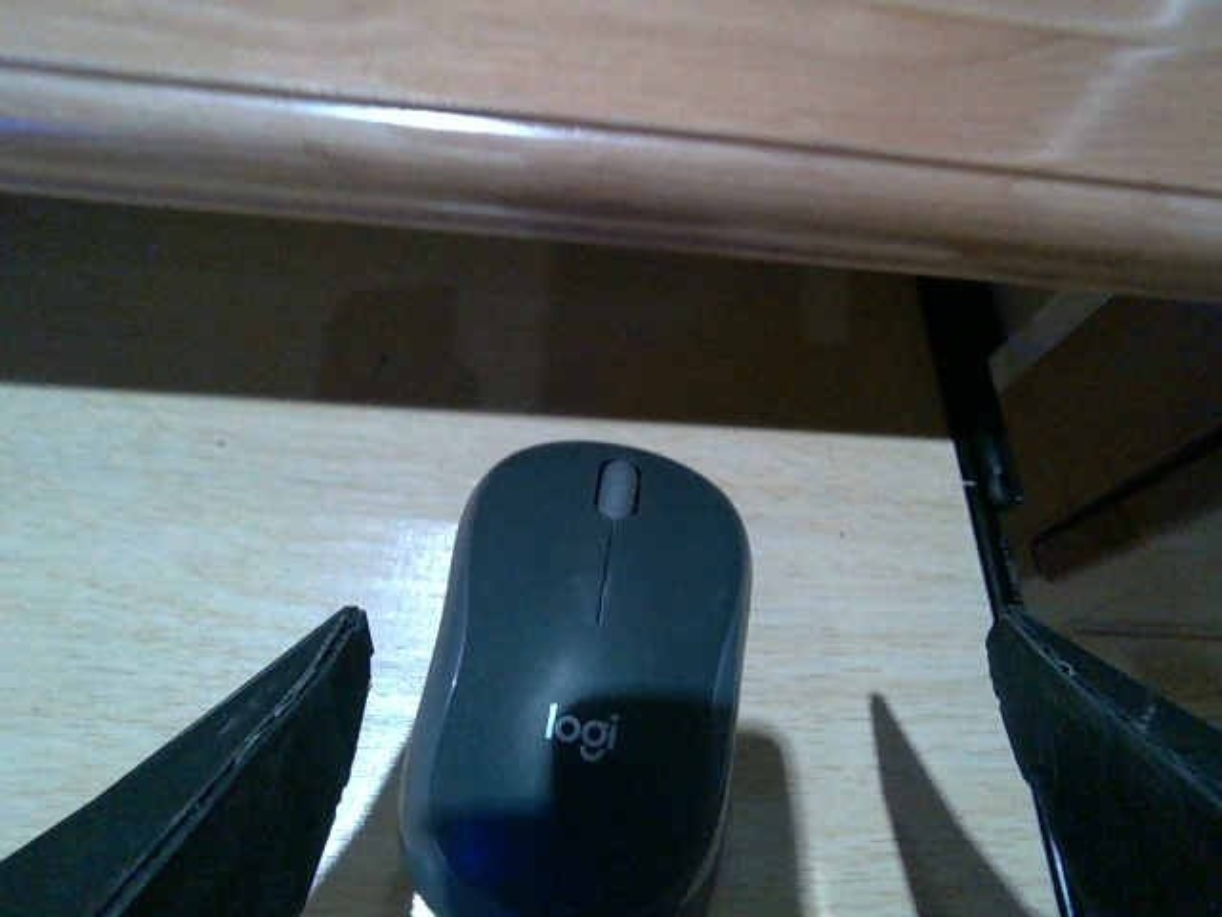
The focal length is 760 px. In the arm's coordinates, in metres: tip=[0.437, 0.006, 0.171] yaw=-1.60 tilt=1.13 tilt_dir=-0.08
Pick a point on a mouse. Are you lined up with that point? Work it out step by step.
Mouse: at (585, 669)
Going straight down, the gripper lands at: (649, 681)
Gap right in the image ≈ -0.010 m
Gap up in the image ≈ 0.001 m
Image right, in the arm's axes = (cos(yaw), sin(yaw)) = (cos(-1.60), sin(-1.60)) = (-0.029, -1.000)
Image up, in the arm's axes = (-sin(yaw), cos(yaw)) = (1.000, -0.029)
Move = gap right × image right + gap up × image up = -0.010 × (-0.029, -1.000) + 0.001 × (1.000, -0.029) = (0.001, 0.010) m
New position = tip + move = (0.437, 0.006) + (0.001, 0.010) = (0.438, 0.016) m
Length of the move = √(0.001² + 0.010²) = 0.010 m
Lined up (within 0.02 m)? 0.010 < 0.02, so yes
